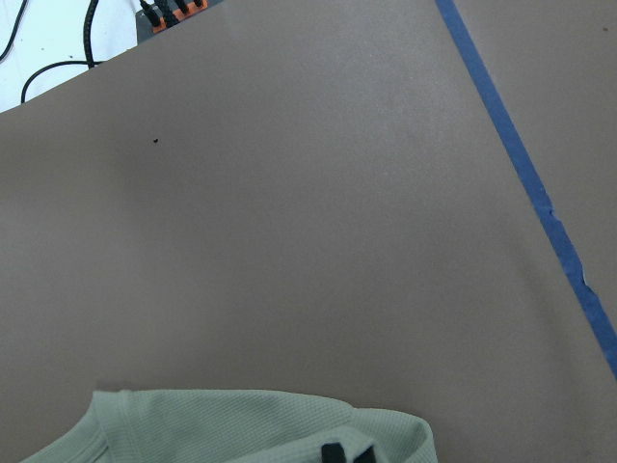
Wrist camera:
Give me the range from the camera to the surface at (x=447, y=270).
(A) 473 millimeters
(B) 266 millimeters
B

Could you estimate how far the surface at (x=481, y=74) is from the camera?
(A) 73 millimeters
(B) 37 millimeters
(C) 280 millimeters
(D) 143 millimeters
C

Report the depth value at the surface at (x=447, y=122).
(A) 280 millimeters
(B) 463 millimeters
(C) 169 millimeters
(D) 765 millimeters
A

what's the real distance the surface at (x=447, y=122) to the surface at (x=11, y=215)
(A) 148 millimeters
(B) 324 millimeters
B

